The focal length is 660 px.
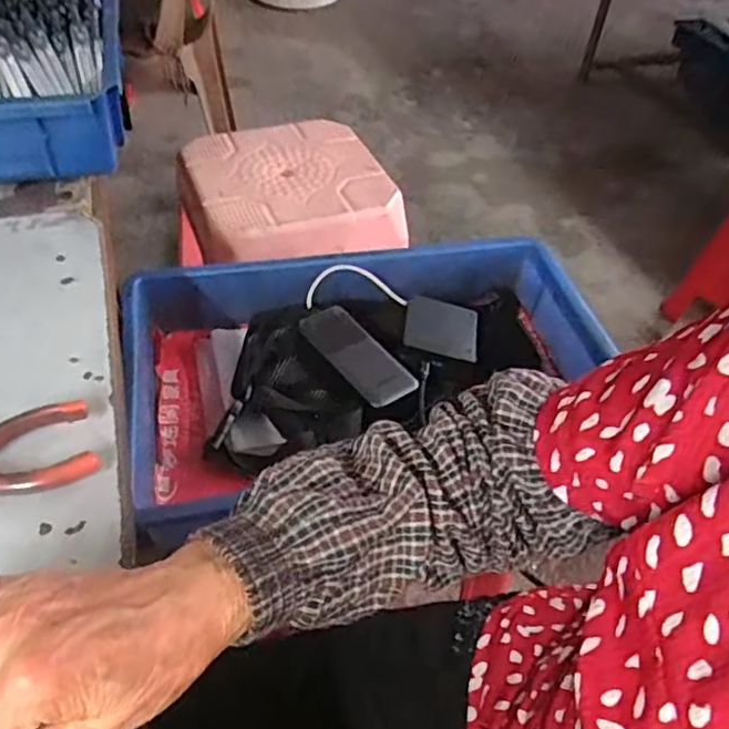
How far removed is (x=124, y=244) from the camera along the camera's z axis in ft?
5.559

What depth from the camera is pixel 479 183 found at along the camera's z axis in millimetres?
2269

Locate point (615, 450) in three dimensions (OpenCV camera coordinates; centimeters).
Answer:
(11.3, 4.0, 30.2)

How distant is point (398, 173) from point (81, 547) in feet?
6.137

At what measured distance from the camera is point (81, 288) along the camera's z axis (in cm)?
48.6

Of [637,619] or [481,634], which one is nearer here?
[637,619]

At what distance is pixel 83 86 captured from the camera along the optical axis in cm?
58.1

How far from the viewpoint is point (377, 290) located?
69.5 centimetres

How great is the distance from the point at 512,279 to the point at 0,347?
516 mm

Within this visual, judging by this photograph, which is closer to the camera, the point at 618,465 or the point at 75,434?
the point at 618,465

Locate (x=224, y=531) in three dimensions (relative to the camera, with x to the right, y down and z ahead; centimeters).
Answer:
(-6.5, 7.7, 29.6)

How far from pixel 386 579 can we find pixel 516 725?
0.381 ft

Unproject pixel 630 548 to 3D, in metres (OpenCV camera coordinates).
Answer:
(0.109, 0.076, 0.271)

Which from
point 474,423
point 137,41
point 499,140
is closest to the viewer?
point 474,423

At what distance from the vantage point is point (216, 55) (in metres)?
1.736

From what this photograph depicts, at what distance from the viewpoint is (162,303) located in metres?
0.669

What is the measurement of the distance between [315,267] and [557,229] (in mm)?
1488

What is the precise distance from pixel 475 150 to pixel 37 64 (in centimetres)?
194.6

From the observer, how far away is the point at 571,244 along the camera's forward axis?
201.6 centimetres

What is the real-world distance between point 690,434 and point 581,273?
1.429 metres

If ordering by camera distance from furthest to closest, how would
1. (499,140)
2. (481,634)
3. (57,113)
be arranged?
(499,140) > (57,113) > (481,634)

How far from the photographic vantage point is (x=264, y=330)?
0.676 metres
